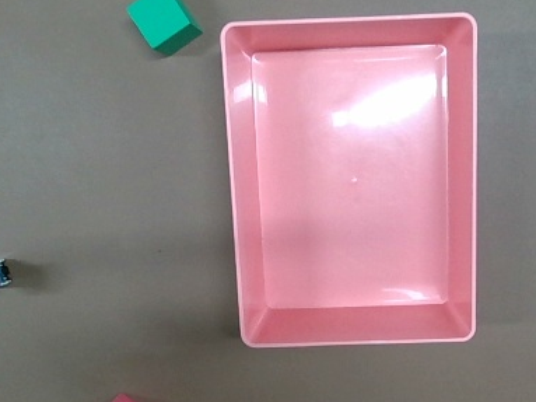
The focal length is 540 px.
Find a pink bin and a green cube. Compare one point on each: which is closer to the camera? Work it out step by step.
Pink bin: pixel (350, 111), depth: about 61.5 cm
Green cube: pixel (167, 25), depth: about 55.5 cm
Depths: 55.5 < 61.5
Answer: green cube
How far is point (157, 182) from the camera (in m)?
0.635
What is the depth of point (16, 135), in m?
0.629
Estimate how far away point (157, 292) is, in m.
0.659
